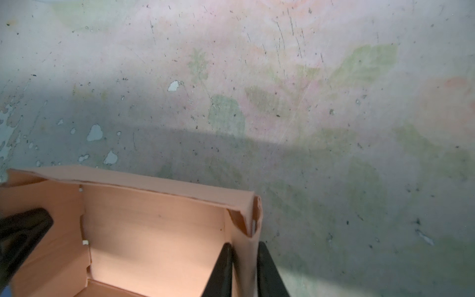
The lateral move that lines the hand up with the box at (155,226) is 64 millimetres to the left.
The box lies ahead of the gripper tips, along the gripper axis, by 30 millimetres.
